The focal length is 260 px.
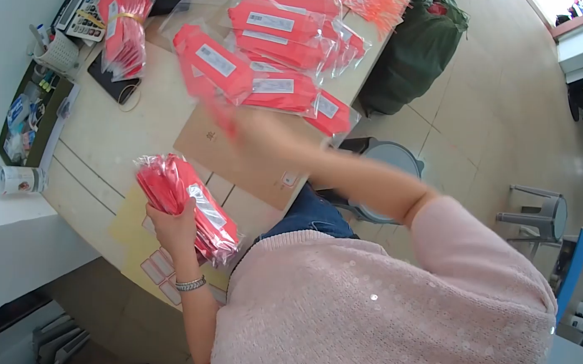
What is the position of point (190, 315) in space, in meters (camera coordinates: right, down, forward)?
(-0.149, 0.202, 0.325)

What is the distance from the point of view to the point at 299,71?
48.4 centimetres

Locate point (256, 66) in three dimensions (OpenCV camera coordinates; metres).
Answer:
(-0.072, -0.236, 0.484)

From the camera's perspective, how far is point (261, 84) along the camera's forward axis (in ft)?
1.589

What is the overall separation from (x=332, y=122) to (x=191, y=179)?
11.78 inches

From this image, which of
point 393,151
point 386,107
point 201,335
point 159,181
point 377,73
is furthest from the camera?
point 386,107

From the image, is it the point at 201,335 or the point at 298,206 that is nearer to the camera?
the point at 201,335

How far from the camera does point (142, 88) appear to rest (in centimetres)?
46.8

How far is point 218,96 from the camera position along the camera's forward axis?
1.579 ft

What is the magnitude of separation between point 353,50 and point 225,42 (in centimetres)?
28.6

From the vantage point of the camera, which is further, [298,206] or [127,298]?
[127,298]

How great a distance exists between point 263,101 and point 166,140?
0.709ft

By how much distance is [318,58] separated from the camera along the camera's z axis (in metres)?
0.473

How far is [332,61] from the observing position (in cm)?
49.1

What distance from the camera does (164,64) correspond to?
470 mm

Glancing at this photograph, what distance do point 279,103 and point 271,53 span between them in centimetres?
10.9

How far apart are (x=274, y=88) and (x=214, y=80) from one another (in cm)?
12.5

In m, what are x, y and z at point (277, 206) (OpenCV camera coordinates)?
(-0.028, 0.047, 0.502)

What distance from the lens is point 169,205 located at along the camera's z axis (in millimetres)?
397

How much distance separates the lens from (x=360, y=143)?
90.9cm

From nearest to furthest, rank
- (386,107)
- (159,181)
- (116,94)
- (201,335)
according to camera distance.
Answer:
(201,335), (159,181), (116,94), (386,107)

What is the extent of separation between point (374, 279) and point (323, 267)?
0.184 feet

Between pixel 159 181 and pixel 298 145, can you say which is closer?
pixel 298 145
